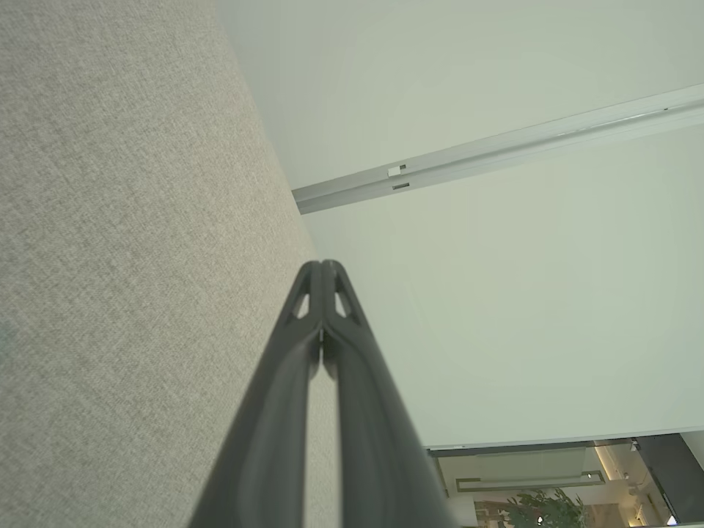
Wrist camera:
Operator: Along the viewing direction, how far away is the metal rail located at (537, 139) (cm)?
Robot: About 65.2 cm from the camera.
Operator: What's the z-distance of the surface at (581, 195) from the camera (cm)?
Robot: It's about 69.2 cm away.
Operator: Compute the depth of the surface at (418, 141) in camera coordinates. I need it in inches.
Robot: The surface at (418, 141) sits about 25.9 in away.
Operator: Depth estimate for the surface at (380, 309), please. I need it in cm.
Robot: 91.2 cm.
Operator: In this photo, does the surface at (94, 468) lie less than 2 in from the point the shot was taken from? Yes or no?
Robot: no
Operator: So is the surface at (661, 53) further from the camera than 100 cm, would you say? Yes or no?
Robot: no
